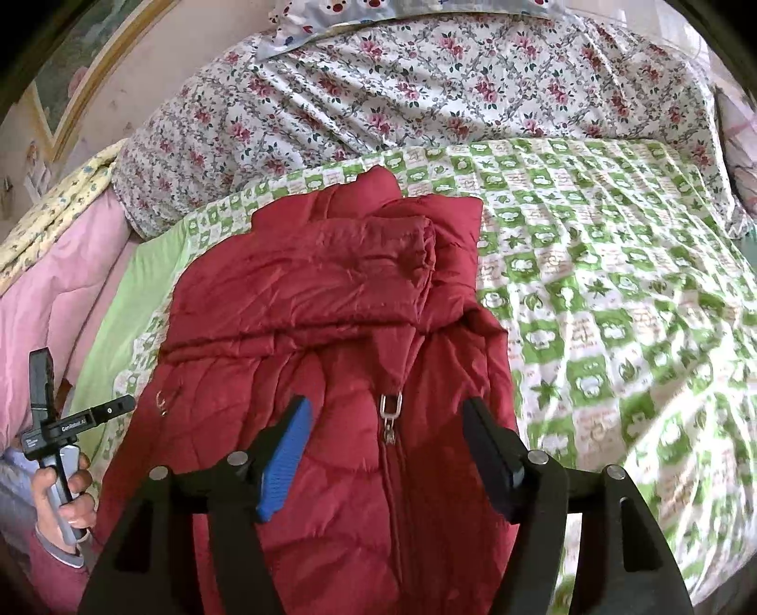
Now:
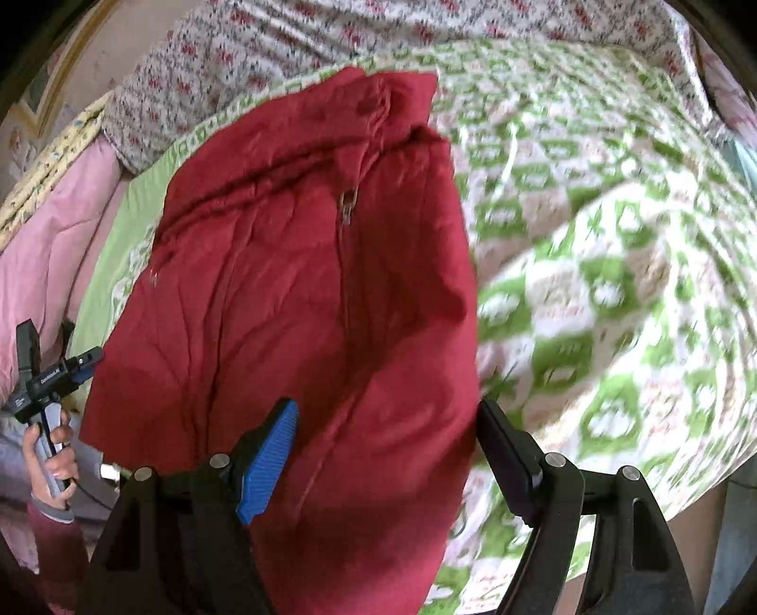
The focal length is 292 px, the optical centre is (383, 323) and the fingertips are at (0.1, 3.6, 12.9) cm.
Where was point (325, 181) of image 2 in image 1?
[361, 365]
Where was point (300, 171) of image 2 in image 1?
[329, 341]
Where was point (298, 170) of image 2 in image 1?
[327, 338]
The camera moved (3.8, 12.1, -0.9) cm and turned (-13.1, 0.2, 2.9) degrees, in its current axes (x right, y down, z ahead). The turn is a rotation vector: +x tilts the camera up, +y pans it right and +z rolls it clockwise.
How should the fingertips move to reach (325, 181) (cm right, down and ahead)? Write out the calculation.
In image 1: (361, 365)
Lens distortion: too large to triangulate
Depth ≈ 25.7 cm
Right of the camera ≈ -5.7 cm
Down from the camera ≈ -13.9 cm
Offset = (right, down, depth) − fingertips = (-5.7, -13.9, 25.7) − (0.1, 3.6, 12.9) = (-5.8, -17.5, 12.8) cm
Between the fingers? no
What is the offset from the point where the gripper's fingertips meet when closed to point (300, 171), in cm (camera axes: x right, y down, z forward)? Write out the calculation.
In image 1: (329, 341)
Lens distortion: too large to triangulate
Depth ≈ 27.3 cm
Right of the camera ≈ -8.9 cm
Down from the camera ≈ -16.3 cm
Offset = (right, down, depth) − fingertips = (-8.9, -16.3, 27.3) − (0.1, 3.6, 12.9) = (-9.0, -19.9, 14.4) cm
Between the fingers? no
